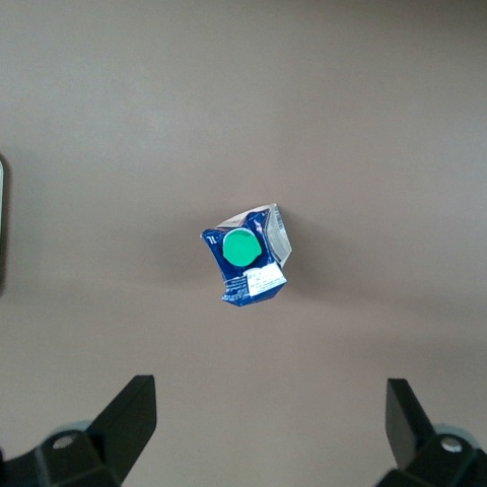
displacement to the milk @ (246, 262), fingertip origin, gripper axes 3.5 cm to the left, 2.4 cm up and 18.3 cm forward.
